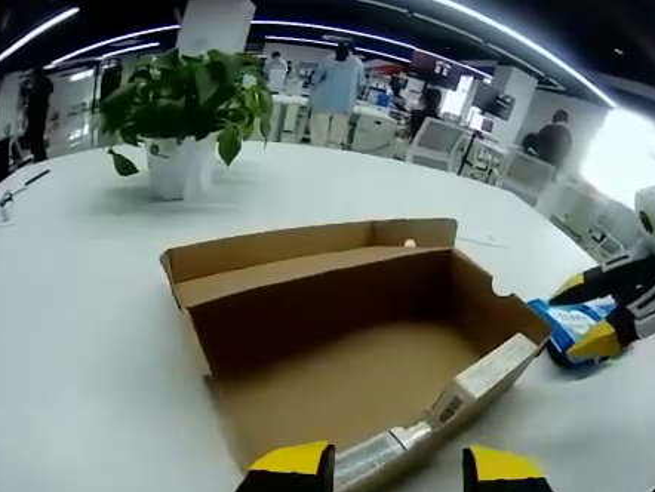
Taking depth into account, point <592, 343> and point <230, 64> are fifty-nine centimetres apart.
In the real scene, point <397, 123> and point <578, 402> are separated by three hundred six centimetres, point to point.
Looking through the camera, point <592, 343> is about seventeen centimetres away.
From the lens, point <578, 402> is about twenty-five centimetres away.
